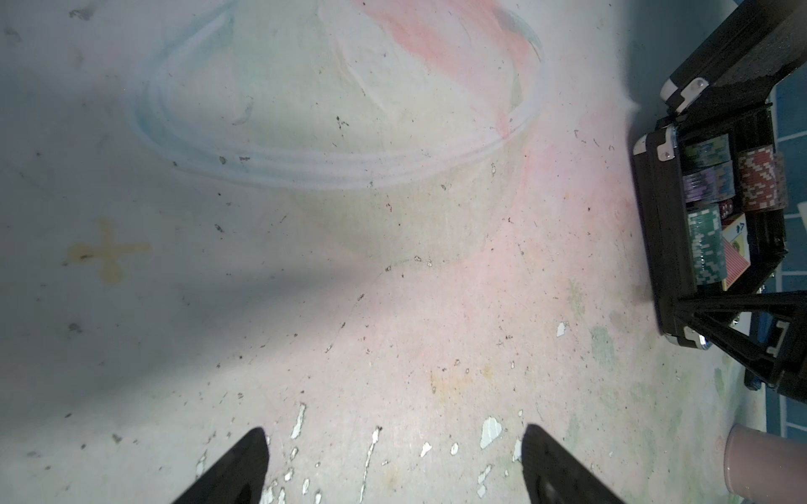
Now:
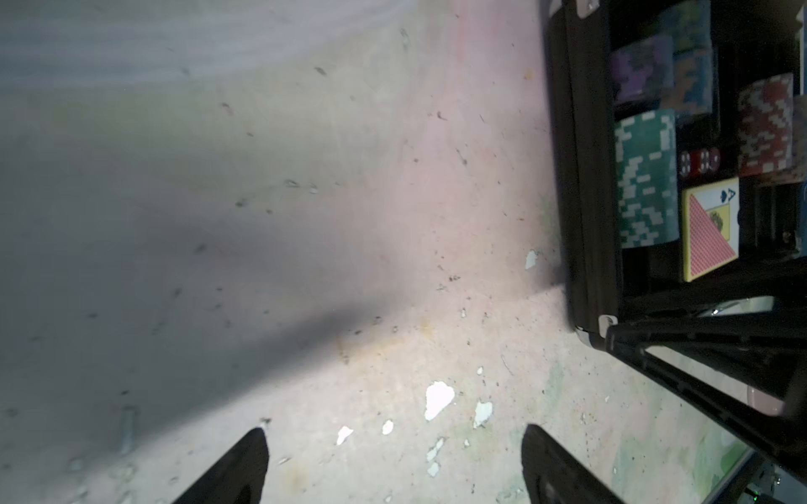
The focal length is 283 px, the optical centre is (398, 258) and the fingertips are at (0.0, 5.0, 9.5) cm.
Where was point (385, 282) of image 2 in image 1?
[464, 334]
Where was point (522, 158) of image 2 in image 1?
[559, 253]
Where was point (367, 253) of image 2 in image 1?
[456, 311]
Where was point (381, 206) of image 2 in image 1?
[468, 279]
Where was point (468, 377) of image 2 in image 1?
[512, 417]
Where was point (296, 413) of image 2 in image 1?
[398, 425]
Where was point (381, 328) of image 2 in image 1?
[458, 368]
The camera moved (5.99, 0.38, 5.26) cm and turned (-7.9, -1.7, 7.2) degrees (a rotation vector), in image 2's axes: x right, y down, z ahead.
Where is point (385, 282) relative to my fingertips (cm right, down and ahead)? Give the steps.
In image 1: (464, 334)
Lens distortion: small
Without the rotation = (464, 334) rotated by (7.9, 1.7, -7.2) degrees = (478, 285)
Parallax in x = 478 - 385 = 93 px
Pixels from centre = 478 - 398 = 80 px
Depth = (focal length * move right - pixels from centre * move ahead) / parallax = (283 * 5.99 - 80 * 5.26) / 93 = (1695.17 - 420.8) / 93 = 1274.37 / 93 = 13.7 cm
Right of the camera = (x - centre x) * depth / focal length = (385 - 398) * 13.7 / 283 = -0.6 cm
Down from the camera = (y - centre y) * depth / focal length = (282 - 258) * 13.7 / 283 = 1.2 cm
Offset = (right, down, depth) - fingertips = (-0.6, 1.2, 13.7) - (0.0, 5.0, 9.5) = (-0.6, -3.8, 4.2) cm
Between the fingers? no
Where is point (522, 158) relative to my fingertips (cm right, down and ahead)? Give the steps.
In image 1: (559, 253)
Lens distortion: small
Without the rotation = (559, 253) rotated by (7.9, 1.7, -7.2) degrees = (569, 192)
Parallax in x = 569 - 522 = 47 px
Pixels from centre = 569 - 398 = 171 px
Depth = (focal length * move right - pixels from centre * move ahead) / parallax = (283 * 5.99 - 171 * 5.26) / 47 = (1695.17 - 899.46) / 47 = 795.71 / 47 = 16.9 cm
Right of the camera ~ 7.5 cm
Down from the camera ~ -5.7 cm
Offset = (right, down, depth) - fingertips = (7.5, -5.7, 16.9) - (0.0, 5.0, 9.5) = (7.5, -10.7, 7.4) cm
Between the fingers? no
